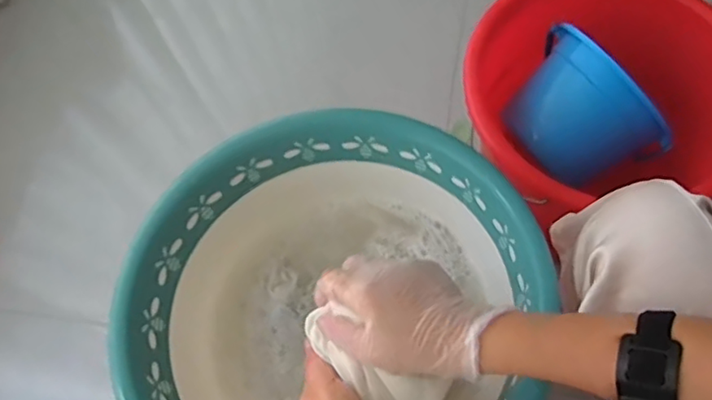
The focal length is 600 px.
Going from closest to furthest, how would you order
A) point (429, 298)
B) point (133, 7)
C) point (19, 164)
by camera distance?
point (429, 298)
point (19, 164)
point (133, 7)

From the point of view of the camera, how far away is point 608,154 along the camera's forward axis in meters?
0.72

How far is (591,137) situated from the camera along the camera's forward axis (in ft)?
2.38

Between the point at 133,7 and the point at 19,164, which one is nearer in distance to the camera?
the point at 19,164

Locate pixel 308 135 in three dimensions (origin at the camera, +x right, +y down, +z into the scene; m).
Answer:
(-0.043, -0.061, 0.588)

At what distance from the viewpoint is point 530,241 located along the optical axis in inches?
20.46

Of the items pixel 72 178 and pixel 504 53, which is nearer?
pixel 504 53

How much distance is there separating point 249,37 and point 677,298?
6.890ft

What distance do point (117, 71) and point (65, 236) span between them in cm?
44.6

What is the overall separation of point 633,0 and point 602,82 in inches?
4.76

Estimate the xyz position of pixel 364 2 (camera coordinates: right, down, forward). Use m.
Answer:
(0.045, -0.765, 2.396)

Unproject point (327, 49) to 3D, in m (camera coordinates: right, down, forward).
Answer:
(-0.104, -0.608, 2.503)

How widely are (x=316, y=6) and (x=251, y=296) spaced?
1991mm

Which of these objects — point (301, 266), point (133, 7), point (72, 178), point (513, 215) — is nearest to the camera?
point (513, 215)

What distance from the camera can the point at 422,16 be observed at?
2.36 m

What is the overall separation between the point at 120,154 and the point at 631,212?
145.0 centimetres

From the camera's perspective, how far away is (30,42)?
1.36m

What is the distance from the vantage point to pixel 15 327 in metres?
1.12

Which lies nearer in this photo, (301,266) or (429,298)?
(429,298)

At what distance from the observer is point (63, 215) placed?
1.43m

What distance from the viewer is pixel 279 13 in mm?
2381

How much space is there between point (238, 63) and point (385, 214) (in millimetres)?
1769

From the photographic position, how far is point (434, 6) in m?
2.32
